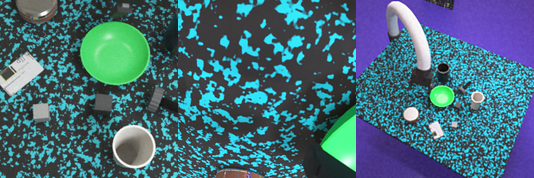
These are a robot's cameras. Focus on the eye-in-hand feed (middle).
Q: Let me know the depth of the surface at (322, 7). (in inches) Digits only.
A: 3.3
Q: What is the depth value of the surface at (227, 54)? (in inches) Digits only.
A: 4.1
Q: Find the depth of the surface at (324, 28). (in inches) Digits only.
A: 3.6
